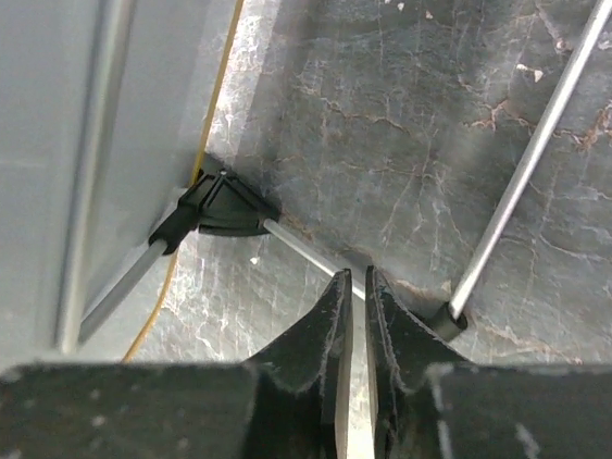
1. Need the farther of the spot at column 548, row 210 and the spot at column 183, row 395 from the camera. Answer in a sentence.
Measured from the camera, the farther of the spot at column 548, row 210 and the spot at column 183, row 395 is the spot at column 548, row 210.
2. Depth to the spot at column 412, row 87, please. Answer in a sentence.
Seen from the camera, the spot at column 412, row 87 lies at a depth of 0.167 m.
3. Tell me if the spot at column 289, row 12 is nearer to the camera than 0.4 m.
yes
